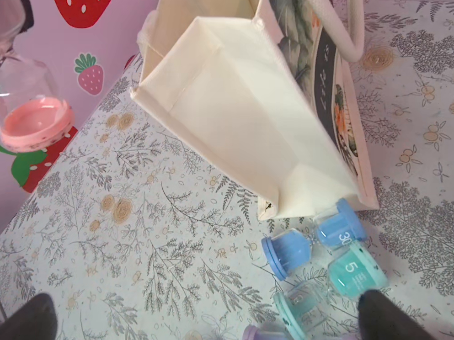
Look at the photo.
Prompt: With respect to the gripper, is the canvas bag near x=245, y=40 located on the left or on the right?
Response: Right, no doubt.

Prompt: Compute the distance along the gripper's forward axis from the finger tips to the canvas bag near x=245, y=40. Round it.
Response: Something like 0.13m.

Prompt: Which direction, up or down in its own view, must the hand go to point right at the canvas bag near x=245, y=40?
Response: Up, in its own frame.

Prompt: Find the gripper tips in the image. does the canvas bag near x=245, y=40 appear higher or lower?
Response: In the image, the canvas bag near x=245, y=40 appears higher than the gripper tips.

